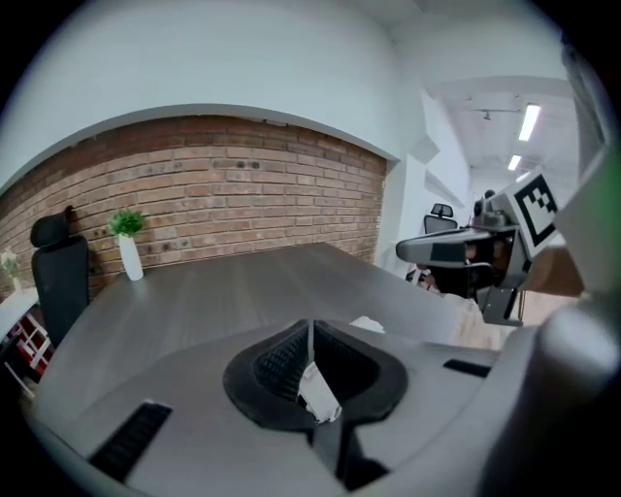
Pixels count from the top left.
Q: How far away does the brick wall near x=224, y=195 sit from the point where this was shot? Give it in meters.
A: I'd estimate 0.60 m.
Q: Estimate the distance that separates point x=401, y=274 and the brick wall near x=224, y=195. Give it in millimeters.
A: Estimated: 1629 mm.
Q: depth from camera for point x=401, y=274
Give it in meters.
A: It's roughly 1.37 m from the lens.
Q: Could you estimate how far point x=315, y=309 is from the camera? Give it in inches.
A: Maybe 15 in.
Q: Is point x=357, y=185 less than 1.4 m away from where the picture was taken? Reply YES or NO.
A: YES
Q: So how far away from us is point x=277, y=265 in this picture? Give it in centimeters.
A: Estimated at 62 cm.
